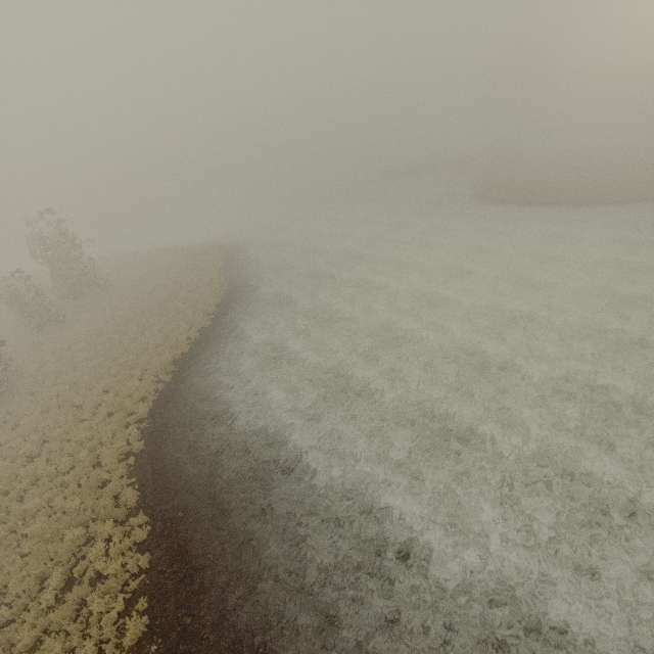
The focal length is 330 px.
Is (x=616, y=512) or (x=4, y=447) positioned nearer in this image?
(x=616, y=512)

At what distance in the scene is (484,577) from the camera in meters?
9.38

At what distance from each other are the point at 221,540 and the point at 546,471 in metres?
11.7

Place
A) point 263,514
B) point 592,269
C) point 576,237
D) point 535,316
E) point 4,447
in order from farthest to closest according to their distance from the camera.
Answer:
point 576,237 > point 592,269 > point 535,316 > point 4,447 > point 263,514

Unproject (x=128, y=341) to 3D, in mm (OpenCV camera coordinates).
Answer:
(-13752, 1025, 22625)

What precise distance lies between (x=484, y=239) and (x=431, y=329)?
16612 millimetres

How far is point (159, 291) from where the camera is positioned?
29.5m

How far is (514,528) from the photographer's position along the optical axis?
34.0 ft

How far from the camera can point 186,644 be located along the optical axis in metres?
8.85

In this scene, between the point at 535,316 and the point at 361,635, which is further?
the point at 535,316

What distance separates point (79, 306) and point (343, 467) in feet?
95.2

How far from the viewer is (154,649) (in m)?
8.84

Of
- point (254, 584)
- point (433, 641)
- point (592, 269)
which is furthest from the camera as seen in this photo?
point (592, 269)

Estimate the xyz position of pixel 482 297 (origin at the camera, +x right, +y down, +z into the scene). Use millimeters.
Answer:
(10857, -2029, 22781)

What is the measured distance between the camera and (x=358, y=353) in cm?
1908

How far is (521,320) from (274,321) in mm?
15942

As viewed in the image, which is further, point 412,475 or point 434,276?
point 434,276
